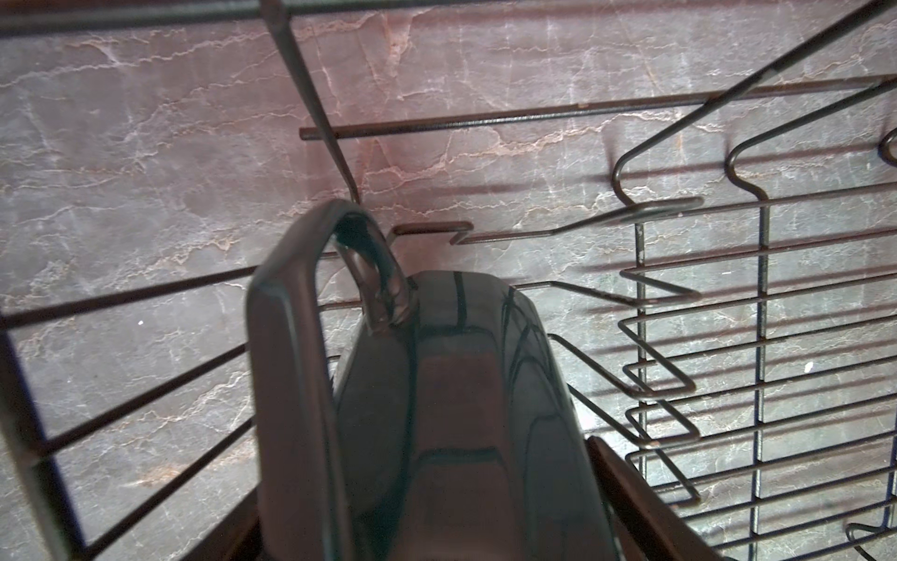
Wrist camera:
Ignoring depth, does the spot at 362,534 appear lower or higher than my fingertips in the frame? Lower
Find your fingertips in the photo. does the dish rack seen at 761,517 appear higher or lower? Lower
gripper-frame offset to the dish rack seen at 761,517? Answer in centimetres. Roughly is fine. Right by 24 centimetres, down by 17 centimetres, forward by 7 centimetres
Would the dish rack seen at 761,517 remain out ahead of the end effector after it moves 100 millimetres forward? No
